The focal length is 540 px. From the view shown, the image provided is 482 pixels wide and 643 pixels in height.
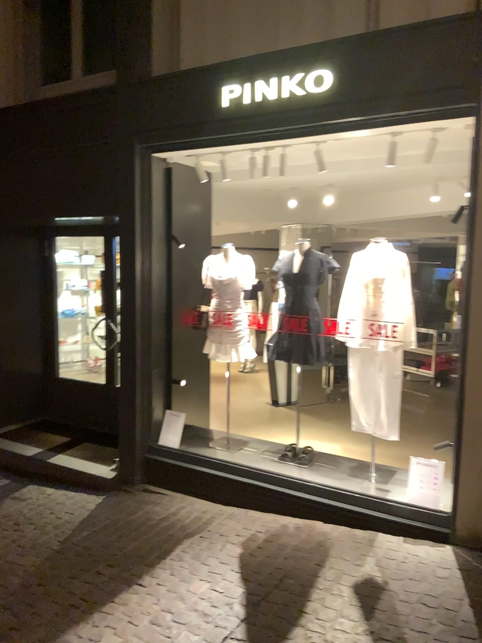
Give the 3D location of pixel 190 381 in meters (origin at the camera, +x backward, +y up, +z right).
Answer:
(-4.98, -0.63, -0.46)

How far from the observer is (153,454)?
177 inches

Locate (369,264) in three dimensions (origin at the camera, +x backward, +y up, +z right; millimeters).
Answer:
(-3775, 357, 909)

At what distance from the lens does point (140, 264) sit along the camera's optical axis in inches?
173

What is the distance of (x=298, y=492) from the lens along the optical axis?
152 inches

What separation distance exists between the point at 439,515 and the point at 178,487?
2.04 metres

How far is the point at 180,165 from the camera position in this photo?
4.70 meters

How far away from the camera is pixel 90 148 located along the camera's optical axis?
466 centimetres

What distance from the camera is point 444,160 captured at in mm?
3971

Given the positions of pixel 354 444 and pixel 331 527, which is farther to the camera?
pixel 354 444

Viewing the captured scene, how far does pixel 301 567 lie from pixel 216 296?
7.00 feet

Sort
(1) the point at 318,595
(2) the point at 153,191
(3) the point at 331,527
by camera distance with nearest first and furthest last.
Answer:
1. (1) the point at 318,595
2. (3) the point at 331,527
3. (2) the point at 153,191

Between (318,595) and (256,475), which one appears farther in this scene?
(256,475)

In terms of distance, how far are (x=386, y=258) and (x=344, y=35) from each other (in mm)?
1566

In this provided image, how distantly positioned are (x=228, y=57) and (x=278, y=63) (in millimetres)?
733

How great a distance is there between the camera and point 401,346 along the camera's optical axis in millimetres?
3873

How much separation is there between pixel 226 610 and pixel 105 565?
3.00ft

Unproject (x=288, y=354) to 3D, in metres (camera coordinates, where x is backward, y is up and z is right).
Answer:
(-4.13, -0.31, 0.38)

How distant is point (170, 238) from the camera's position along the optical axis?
473 centimetres

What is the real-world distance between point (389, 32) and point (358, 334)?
194 centimetres

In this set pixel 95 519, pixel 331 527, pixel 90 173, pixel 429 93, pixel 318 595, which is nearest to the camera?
pixel 318 595

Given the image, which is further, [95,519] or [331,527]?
[95,519]

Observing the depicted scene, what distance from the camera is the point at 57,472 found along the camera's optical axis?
472cm
